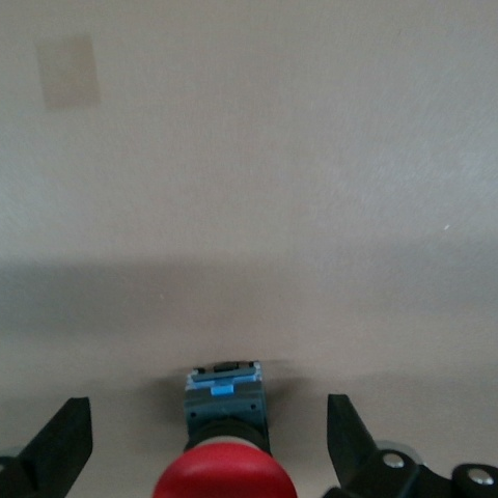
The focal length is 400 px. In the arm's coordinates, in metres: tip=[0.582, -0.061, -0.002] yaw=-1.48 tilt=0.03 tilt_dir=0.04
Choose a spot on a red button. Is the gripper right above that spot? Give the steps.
Red button: at (224, 471)
Where the gripper would land: (211, 405)
Offset right in the picture ~ 0.008 m
Offset up in the picture ~ 0.007 m (measured in the arm's xy plane; from this camera angle, the point appears below the landing spot)
Picture right, in the arm's axes = (cos(yaw), sin(yaw)) = (cos(-1.48), sin(-1.48)) = (0.091, -0.996)
Picture up, in the arm's axes = (-sin(yaw), cos(yaw)) = (0.996, 0.091)
Move = offset right * picture right + offset up * picture up = 0.008 * (0.091, -0.996) + 0.007 * (0.996, 0.091) = (0.008, -0.007) m
Goal = tip + move = (0.582, -0.061) + (0.008, -0.007) = (0.590, -0.068) m
Length of the move = sqrt(0.008**2 + (-0.007)**2) = 0.011 m
Lined up (within 0.02 m)? 0.011 < 0.02, so yes
